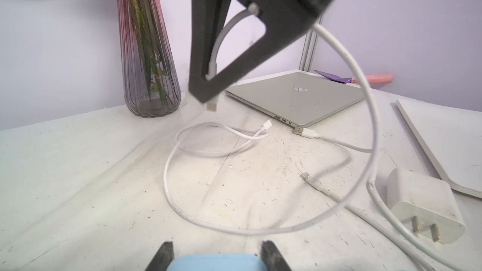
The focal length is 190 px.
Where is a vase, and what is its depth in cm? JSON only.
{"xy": [150, 81], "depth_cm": 33.6}
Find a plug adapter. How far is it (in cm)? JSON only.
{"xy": [423, 205], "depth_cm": 17.1}
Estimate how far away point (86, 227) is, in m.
0.155
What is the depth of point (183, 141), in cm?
25.5
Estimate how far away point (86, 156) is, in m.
0.227
